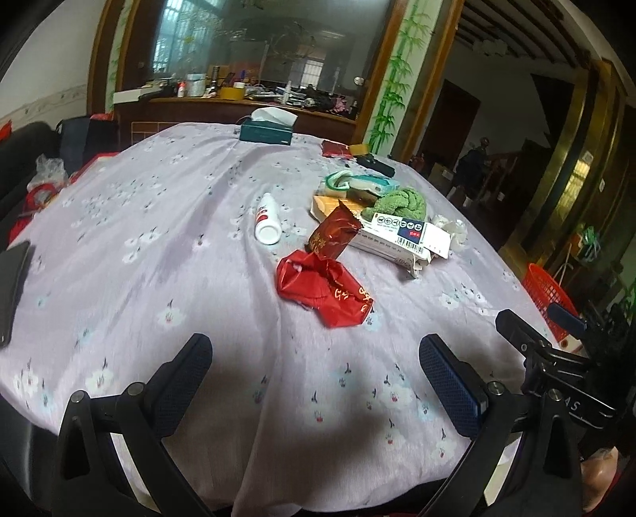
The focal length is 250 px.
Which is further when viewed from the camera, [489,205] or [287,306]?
[489,205]

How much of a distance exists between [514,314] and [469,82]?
216.59 inches

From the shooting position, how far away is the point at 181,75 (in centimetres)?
75.4

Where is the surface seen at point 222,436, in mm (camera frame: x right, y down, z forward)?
(-58, 105, 114)

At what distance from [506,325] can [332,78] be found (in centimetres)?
118.3

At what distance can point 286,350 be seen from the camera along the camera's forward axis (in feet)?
0.582

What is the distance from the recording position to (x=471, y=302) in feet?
0.934

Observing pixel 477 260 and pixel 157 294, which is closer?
pixel 157 294

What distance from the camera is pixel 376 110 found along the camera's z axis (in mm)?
1008

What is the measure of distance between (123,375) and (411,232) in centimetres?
32.0

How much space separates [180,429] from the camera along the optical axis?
10.8 centimetres

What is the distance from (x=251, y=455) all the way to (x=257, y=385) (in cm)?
5.1

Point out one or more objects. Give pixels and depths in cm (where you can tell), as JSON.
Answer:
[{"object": "white bottle", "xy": [268, 219], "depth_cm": 26.3}, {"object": "crumpled red wrapper", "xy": [323, 288], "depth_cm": 21.1}, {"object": "dark red foil pouch", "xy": [334, 237], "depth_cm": 24.6}, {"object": "white carton", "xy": [401, 237], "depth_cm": 26.8}, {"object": "dark phone", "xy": [12, 286]}]

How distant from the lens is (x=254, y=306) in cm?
20.3

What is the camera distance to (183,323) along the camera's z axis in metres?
0.170

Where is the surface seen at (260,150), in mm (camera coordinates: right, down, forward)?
(-130, -266, 517)

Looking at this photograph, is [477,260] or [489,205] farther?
[489,205]

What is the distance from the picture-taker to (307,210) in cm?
36.2
